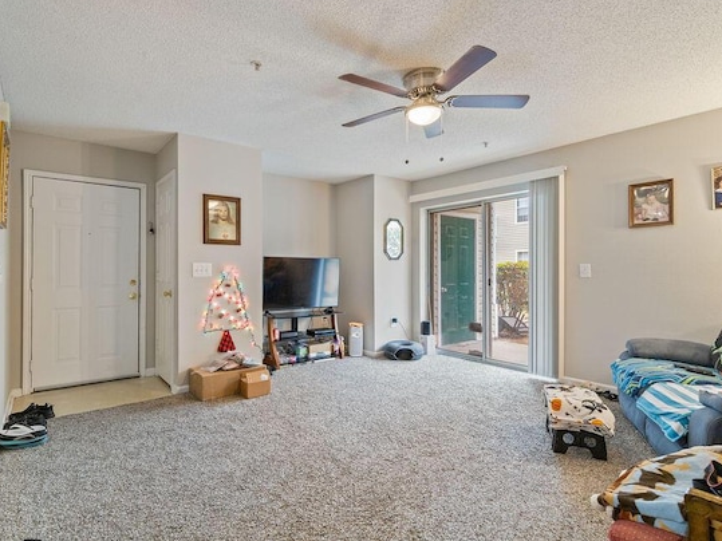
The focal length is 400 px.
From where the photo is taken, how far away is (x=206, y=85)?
106 inches

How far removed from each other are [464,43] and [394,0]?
0.57 meters

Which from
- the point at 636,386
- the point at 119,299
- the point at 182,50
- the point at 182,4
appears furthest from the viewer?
the point at 119,299

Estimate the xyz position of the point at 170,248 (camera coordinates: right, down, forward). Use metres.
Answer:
(-1.84, -0.21, 3.71)

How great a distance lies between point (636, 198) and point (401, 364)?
114 inches

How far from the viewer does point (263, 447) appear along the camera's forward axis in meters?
2.51

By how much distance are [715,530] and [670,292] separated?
3.06m

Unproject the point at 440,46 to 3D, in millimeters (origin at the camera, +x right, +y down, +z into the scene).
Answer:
(444, -1282, 2302)

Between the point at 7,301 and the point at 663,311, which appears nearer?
the point at 7,301

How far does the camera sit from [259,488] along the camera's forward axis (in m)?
2.04

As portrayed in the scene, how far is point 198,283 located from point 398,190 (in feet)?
10.3

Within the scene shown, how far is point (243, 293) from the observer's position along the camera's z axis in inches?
157

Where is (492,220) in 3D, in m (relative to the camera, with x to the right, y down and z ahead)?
(1.62, -0.63, 5.08)

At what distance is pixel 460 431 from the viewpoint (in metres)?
2.85

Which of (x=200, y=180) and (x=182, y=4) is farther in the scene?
(x=200, y=180)

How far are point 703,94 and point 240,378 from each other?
4.29 m

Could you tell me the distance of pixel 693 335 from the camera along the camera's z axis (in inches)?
136

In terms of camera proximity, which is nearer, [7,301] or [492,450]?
[492,450]

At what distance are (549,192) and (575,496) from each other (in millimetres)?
3136

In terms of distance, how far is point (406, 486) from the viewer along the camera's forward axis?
210 cm

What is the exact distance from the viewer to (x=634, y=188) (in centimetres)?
376

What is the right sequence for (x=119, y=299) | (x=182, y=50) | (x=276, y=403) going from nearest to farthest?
(x=182, y=50) → (x=276, y=403) → (x=119, y=299)

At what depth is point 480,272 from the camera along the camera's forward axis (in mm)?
5518
